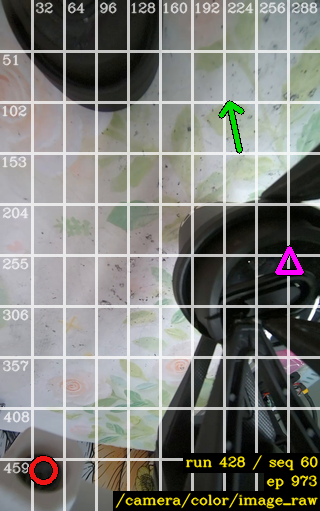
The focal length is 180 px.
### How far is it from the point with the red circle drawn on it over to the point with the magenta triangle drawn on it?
0.146 metres

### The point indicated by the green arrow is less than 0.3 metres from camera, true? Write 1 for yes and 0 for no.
1

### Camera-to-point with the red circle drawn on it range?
0.080 metres

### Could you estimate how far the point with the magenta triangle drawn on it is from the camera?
0.093 metres

